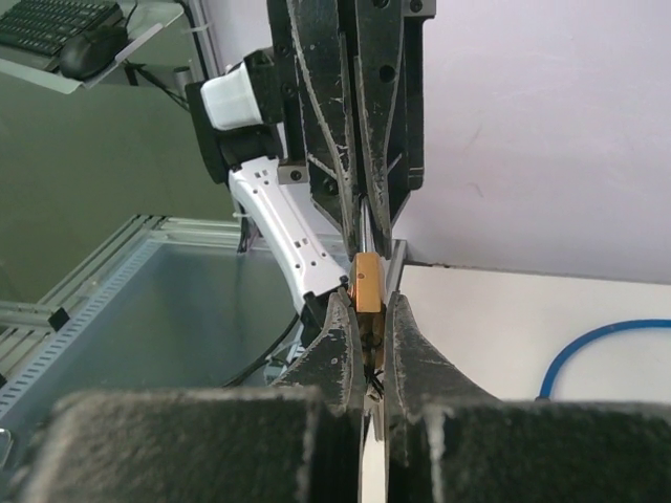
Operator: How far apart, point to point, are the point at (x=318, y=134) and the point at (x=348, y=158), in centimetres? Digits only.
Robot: 4.1
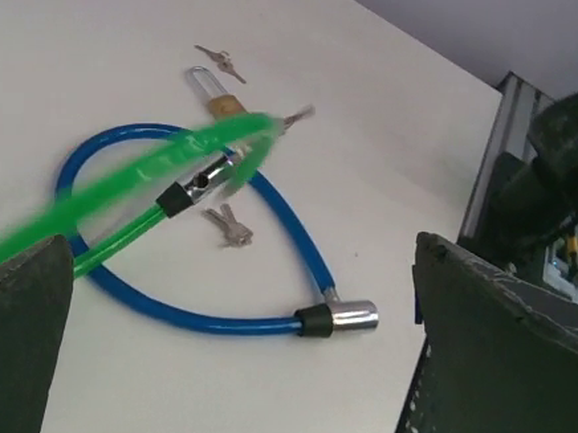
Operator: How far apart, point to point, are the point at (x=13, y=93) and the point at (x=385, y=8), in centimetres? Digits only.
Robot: 57.6
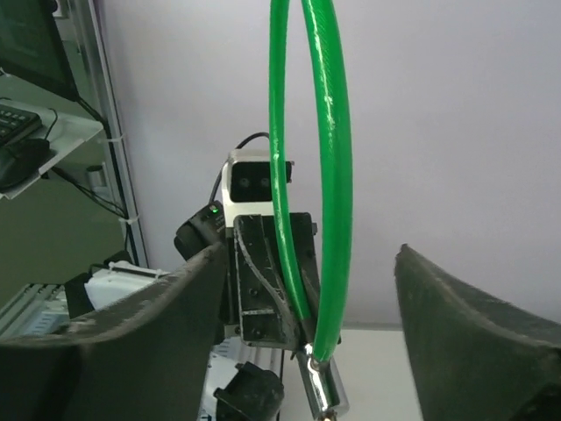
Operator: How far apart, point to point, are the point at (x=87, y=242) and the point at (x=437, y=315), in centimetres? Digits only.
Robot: 84.3
